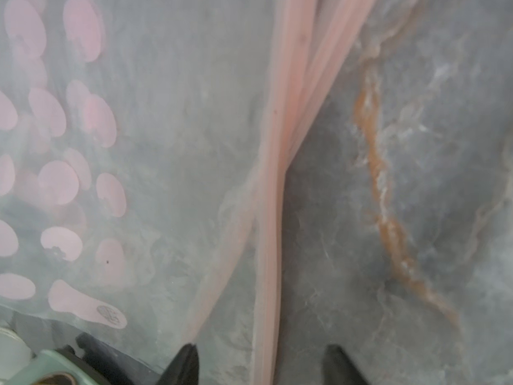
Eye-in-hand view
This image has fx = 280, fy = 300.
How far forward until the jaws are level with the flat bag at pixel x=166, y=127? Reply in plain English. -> Projected onto the approach axis, the distance from the fingertips to the flat bag at pixel x=166, y=127 comes to 6.1 centimetres.
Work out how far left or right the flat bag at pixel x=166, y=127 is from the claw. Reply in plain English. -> The lateral move that lines the hand up with the flat bag at pixel x=166, y=127 is 4.1 centimetres to the left.
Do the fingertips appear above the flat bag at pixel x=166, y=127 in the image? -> No.
